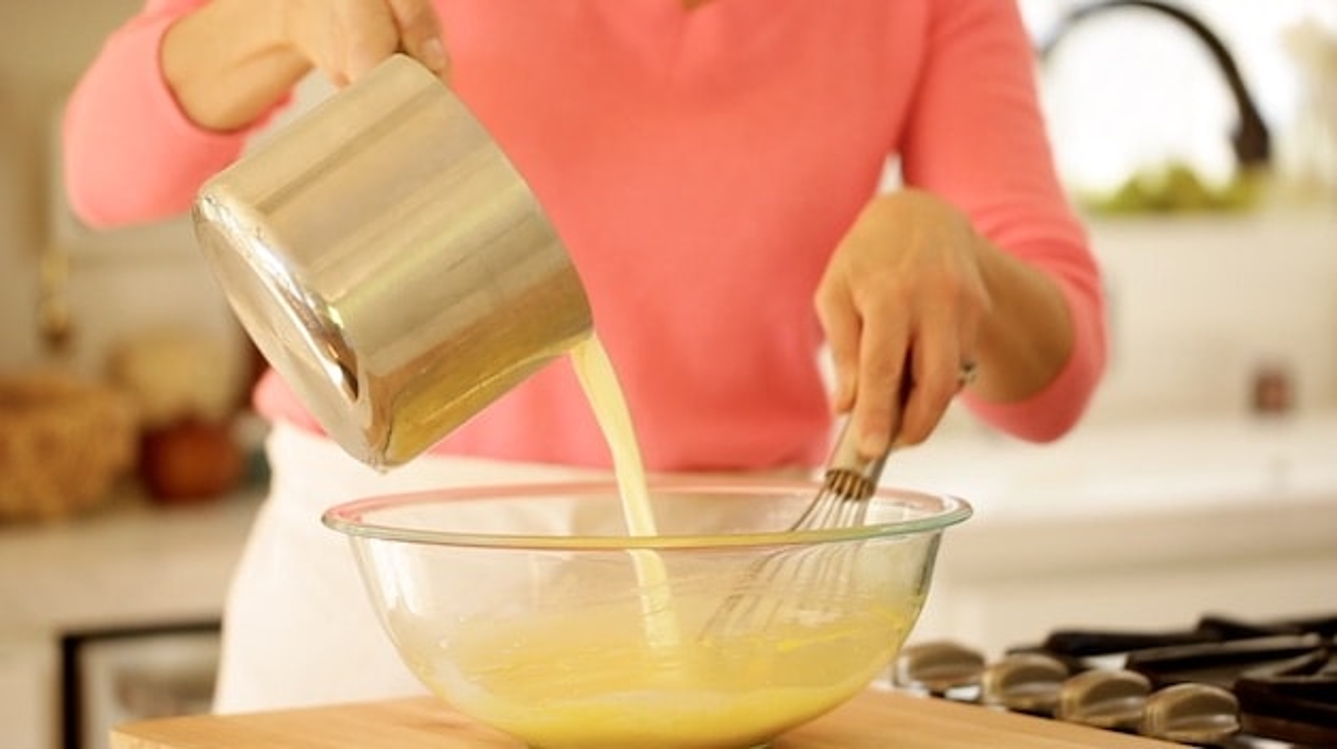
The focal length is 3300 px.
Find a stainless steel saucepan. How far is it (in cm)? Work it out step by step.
Position in the image: (390, 264)
Edge pixels: (288, 128), (492, 401)
Size in pixels = sqrt((492 - 288)^2 + (401 - 128)^2) = 341 px
Real size ≈ 14.1 cm
Depth = focal length * real size / size in pixels = 3300 * 14.1 / 341 = 136.5 cm
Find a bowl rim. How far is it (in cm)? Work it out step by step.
Position in the image: (622, 541)
Edge pixels: (322, 522), (967, 516)
Size in pixels = sqrt((967 - 322)^2 + (522 - 516)^2) = 645 px
Real size ≈ 28.2 cm
Depth = focal length * real size / size in pixels = 3300 * 28.2 / 645 = 144.3 cm
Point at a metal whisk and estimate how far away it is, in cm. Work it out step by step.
Position in the image: (805, 564)
Edge pixels: (722, 639), (884, 454)
Size in pixels = sqrt((884 - 722)^2 + (639 - 454)^2) = 246 px
Real size ≈ 10.2 cm
Depth = focal length * real size / size in pixels = 3300 * 10.2 / 246 = 136.8 cm
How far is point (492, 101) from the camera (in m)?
1.776
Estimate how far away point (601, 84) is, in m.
1.776
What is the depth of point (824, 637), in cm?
138.8
